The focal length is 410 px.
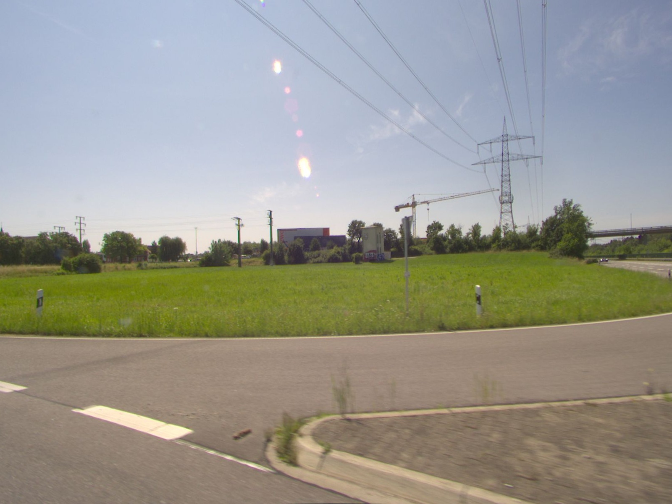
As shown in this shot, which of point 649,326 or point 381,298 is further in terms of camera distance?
point 381,298

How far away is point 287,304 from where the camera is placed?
1733 centimetres

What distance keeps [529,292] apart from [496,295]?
119 inches

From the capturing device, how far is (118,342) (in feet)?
27.9

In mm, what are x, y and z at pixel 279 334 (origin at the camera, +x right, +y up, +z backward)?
(-1284, -1817, -9364)

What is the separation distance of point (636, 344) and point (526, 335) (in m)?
1.96

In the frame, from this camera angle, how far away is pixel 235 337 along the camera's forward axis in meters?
9.15

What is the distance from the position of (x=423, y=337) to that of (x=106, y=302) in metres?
17.0

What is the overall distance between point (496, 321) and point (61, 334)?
1040 centimetres

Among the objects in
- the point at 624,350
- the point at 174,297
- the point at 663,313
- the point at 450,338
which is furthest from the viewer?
the point at 174,297

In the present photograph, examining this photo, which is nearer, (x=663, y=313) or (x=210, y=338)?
(x=210, y=338)

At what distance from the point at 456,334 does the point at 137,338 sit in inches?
281

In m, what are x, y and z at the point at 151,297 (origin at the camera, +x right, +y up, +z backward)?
(-9.68, -2.30, -21.49)

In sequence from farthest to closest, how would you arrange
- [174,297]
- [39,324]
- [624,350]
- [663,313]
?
[174,297], [663,313], [39,324], [624,350]

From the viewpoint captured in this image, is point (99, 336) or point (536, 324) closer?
point (99, 336)

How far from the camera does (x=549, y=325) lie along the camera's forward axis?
420 inches

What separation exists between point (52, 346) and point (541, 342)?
31.3 ft

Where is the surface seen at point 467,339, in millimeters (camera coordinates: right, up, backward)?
(2753, -1761, -8653)

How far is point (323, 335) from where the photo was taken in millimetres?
9388

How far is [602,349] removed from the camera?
7300mm

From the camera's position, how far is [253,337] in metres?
9.23

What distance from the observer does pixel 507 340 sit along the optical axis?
8.39 m

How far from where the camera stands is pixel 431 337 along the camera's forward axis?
8.90 metres
